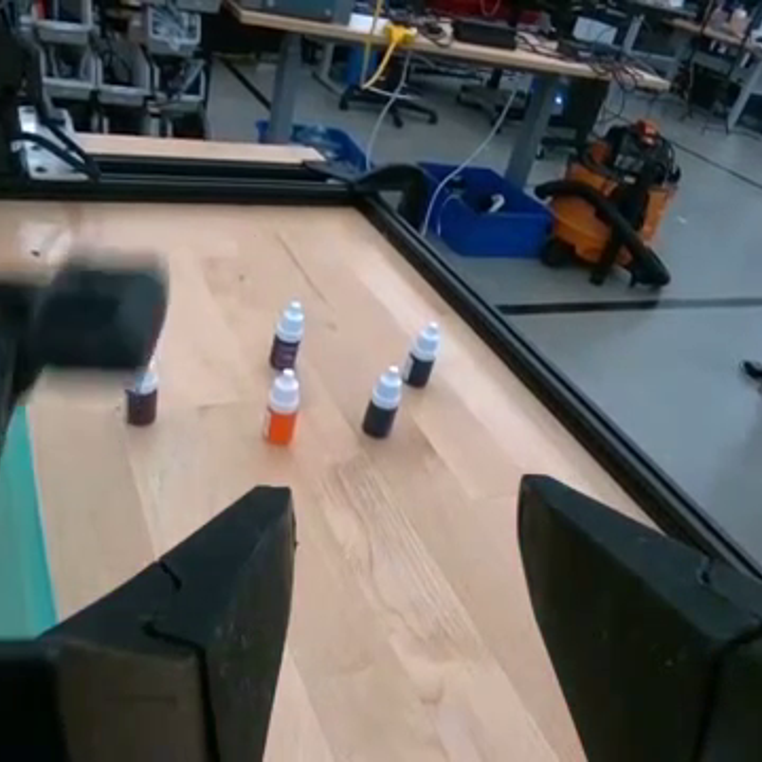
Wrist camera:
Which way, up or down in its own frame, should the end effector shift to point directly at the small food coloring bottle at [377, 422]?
down
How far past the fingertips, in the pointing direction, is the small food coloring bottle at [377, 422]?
about 303 millimetres
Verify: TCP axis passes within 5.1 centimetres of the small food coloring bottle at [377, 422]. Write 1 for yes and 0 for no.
0
